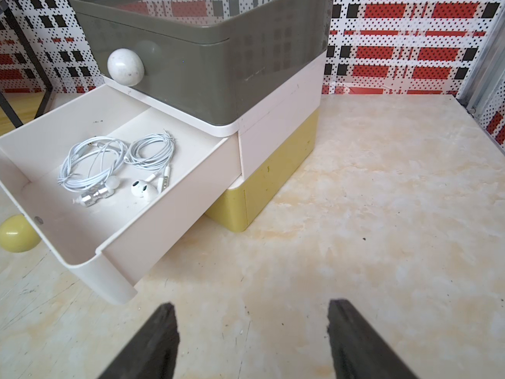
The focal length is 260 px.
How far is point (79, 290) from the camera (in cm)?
27.8
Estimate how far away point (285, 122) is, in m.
0.293
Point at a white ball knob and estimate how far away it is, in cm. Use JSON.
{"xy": [126, 71], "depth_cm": 21.9}
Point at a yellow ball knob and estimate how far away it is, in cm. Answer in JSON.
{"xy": [19, 238], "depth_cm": 20.2}
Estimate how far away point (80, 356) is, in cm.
23.5
